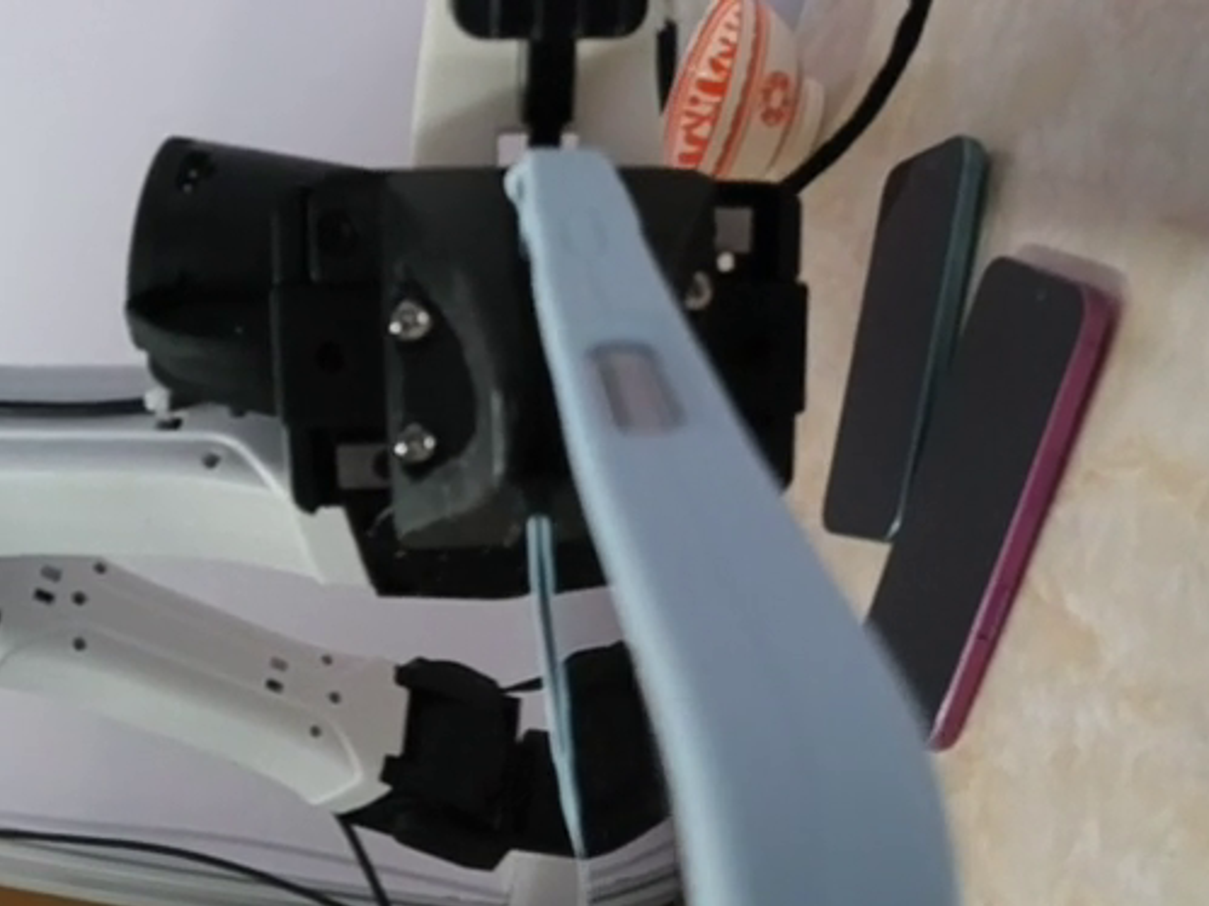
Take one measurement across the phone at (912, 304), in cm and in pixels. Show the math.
True size: about 14.5 cm
Edge pixels: (867, 539), (944, 144)
Size in pixels = sqrt((944 - 867)^2 + (539 - 144)^2) = 402 px
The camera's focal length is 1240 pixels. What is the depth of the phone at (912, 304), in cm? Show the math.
Distance = focal length * true size / size in pixels = 1240 * 14.5 / 402 = 44.7 cm
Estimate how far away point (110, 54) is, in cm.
61.4
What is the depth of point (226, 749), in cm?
51.1
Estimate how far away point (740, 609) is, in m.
0.061
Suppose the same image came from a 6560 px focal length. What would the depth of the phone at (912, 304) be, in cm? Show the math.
Distance = focal length * true size / size in pixels = 6560 * 14.5 / 402 = 236.6 cm
